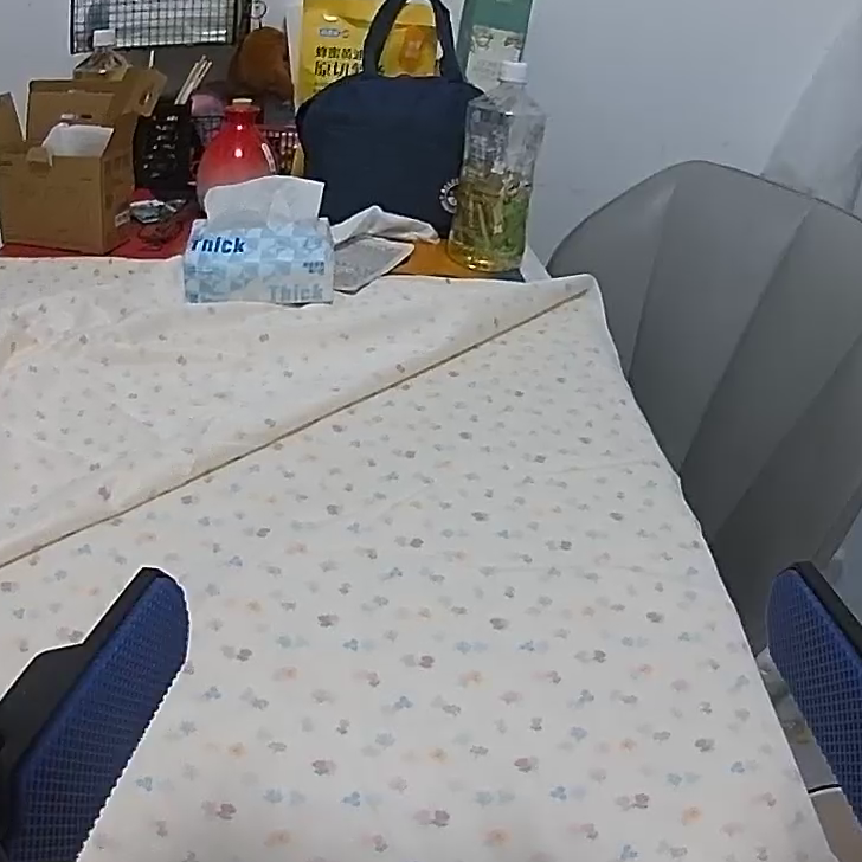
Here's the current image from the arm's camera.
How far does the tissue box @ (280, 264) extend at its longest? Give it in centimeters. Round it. ~13 cm.
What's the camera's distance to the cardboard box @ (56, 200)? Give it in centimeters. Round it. ~68 cm.
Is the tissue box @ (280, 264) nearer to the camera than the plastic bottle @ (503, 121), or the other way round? The tissue box.
